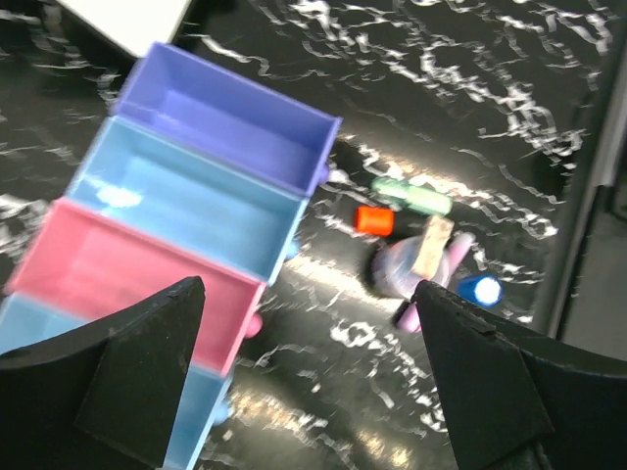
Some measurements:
the point at (278, 380) depth from viewpoint (centimeters) = 36.0
camera-to-point at (583, 359) distance (centimeters) = 7.4
the point at (375, 266) depth estimate (centimeters) = 37.4
depth at the point at (75, 256) (centimeters) = 33.7
the point at (166, 300) depth (from camera) (centimeters) = 11.6
the point at (278, 380) ↔ the point at (85, 253) distance (centimeters) = 21.1
range to the point at (165, 210) (centimeters) = 35.7
